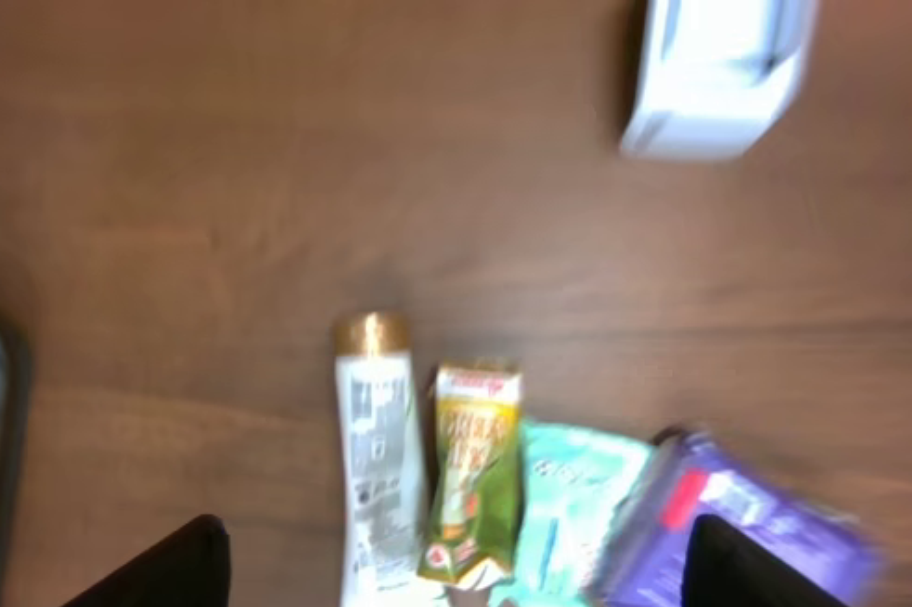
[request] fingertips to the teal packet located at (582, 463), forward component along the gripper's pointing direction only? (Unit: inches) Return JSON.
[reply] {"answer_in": 9.5}
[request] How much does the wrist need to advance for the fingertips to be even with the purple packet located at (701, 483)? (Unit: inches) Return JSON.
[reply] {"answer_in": 8.4}
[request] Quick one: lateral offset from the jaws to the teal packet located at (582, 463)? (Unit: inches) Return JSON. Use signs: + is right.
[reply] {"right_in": 3.5}
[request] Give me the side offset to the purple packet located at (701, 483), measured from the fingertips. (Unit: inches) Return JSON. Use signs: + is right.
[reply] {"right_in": 6.0}
